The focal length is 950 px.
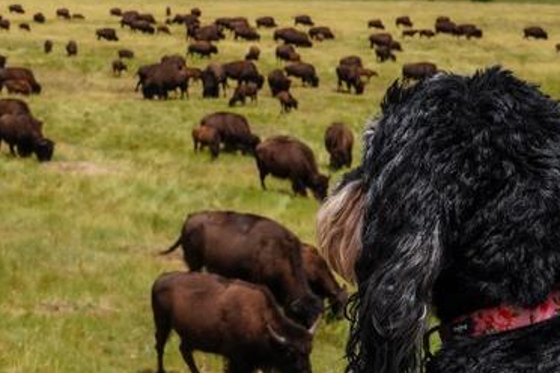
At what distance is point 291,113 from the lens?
32611 mm

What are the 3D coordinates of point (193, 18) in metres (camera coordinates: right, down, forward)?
(-5.23, -10.23, 59.08)

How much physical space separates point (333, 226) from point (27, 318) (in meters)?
9.92

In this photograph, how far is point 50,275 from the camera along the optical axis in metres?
13.3

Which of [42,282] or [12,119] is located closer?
[42,282]

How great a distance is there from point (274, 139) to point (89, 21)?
44.0m

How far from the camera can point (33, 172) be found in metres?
21.4

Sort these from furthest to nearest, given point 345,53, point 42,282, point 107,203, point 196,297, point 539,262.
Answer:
point 345,53
point 107,203
point 42,282
point 196,297
point 539,262

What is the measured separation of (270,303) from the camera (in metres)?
10.8

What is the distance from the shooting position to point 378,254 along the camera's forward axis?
203 centimetres

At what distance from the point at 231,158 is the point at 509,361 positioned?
23559 mm

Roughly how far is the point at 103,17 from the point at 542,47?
3045 cm

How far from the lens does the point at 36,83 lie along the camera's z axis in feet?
113

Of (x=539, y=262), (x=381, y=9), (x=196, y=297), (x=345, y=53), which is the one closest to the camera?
(x=539, y=262)

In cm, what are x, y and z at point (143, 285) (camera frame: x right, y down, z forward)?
(-191, 139, 1370)

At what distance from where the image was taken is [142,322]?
12395 millimetres

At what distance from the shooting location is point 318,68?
43.8 metres

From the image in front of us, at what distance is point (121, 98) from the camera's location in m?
33.6

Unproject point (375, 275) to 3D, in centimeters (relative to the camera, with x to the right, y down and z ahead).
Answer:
(20, 19, 199)

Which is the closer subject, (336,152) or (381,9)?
(336,152)

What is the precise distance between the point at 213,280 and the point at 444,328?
9.02m

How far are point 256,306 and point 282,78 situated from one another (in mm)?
26052

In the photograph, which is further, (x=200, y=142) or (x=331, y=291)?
(x=200, y=142)
